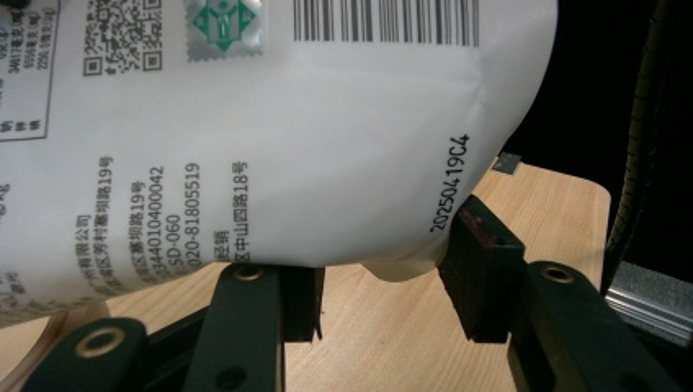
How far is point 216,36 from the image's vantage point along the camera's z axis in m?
0.060

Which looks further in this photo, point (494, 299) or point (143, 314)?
point (143, 314)

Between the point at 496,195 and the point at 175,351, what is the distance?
0.309 meters

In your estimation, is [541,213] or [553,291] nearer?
[553,291]

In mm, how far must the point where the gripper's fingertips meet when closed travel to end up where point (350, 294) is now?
123

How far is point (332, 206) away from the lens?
2.37 inches

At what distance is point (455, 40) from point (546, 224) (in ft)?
0.891

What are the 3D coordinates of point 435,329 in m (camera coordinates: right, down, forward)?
(0.051, 0.076, 0.203)

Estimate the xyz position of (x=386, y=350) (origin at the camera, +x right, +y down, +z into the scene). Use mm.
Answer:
(21, 83, 191)

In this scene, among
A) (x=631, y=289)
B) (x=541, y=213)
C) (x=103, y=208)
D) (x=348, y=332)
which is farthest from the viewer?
(x=631, y=289)

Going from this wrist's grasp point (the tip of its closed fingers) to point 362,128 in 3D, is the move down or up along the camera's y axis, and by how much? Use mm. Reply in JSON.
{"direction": "up", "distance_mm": 19}

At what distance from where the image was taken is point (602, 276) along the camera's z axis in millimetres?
245

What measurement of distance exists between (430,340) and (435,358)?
0.43 inches

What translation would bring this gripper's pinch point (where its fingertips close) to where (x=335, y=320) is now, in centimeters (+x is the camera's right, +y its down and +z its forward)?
(-1.6, 6.5, 9.3)

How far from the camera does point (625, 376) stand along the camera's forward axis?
4.6cm

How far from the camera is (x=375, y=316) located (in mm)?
210

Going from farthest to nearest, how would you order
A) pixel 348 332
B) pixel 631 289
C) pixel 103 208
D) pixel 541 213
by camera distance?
1. pixel 631 289
2. pixel 541 213
3. pixel 348 332
4. pixel 103 208

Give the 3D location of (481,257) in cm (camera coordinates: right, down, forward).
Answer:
(2.6, 1.2, 7.0)

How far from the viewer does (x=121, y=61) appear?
2.38 inches

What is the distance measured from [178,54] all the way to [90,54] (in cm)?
1.5

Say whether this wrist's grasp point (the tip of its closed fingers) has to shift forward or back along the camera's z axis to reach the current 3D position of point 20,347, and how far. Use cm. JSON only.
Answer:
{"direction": "forward", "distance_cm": 7.7}

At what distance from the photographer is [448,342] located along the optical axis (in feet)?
0.644

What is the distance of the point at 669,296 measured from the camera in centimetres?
96.7

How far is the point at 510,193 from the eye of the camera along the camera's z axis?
0.323m

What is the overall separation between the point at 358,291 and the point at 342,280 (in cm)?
1.4

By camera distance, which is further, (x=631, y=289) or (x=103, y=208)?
(x=631, y=289)
